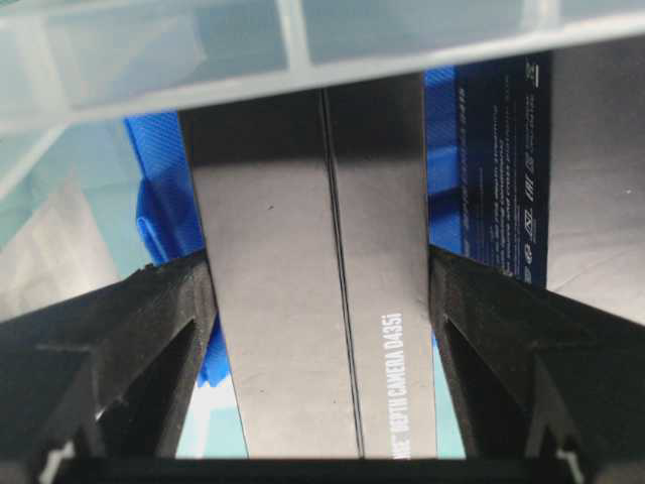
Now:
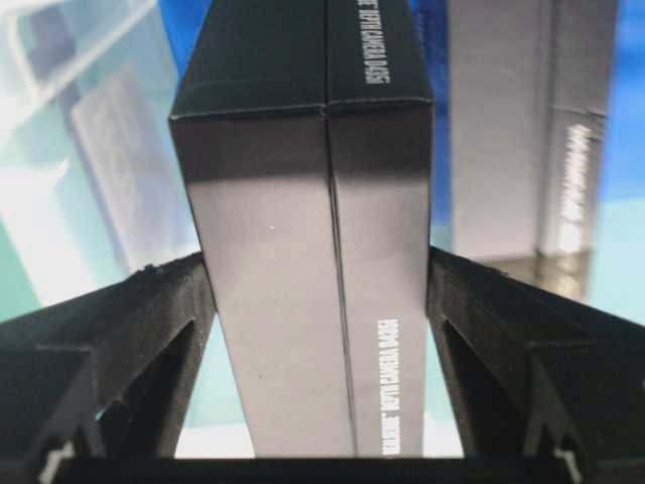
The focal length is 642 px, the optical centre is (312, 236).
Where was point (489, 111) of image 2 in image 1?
out of view
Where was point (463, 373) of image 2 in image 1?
on the gripper
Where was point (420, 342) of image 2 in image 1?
moved
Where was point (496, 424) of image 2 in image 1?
on the gripper
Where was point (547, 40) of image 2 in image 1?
out of view
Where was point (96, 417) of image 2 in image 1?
on the gripper
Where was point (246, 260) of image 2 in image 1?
moved
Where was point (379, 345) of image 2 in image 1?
moved
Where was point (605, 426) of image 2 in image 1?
on the gripper
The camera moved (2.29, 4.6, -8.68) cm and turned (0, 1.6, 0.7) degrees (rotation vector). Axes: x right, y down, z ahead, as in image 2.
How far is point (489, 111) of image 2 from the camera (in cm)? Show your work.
Match in image 1: out of view, so can't triangulate
Estimated depth ~ 21.9 cm
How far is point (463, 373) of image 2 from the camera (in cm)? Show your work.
Match in image 1: it moves with the camera, so can't triangulate
Estimated depth ~ 13.5 cm
